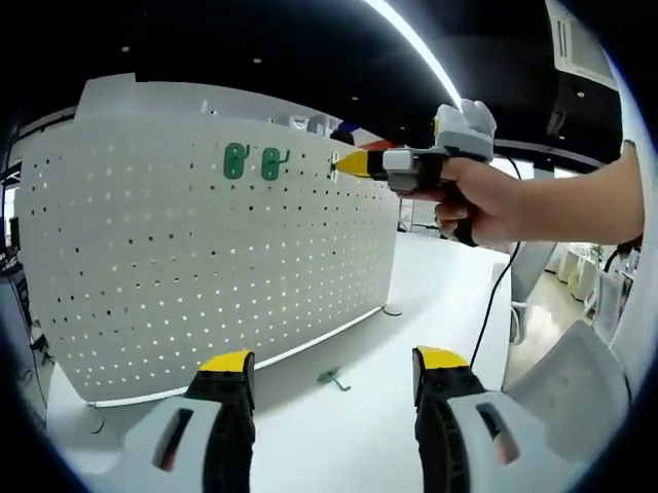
Question: Estimate, in the real 3D scene, the distance from point <449, 222> to point <296, 294>.
Answer: From point <449, 222> to point <296, 294> it is 24.8 centimeters.

Question: does point <376, 223> sit closer to the lens than the spare hook @ <330, 377> does
Answer: no

Question: Determine whether point <292, 110> is positioned at a distance of less than 120 centimeters from the camera.
Answer: no

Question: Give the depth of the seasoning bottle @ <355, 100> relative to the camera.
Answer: The camera can't see the seasoning bottle from here.

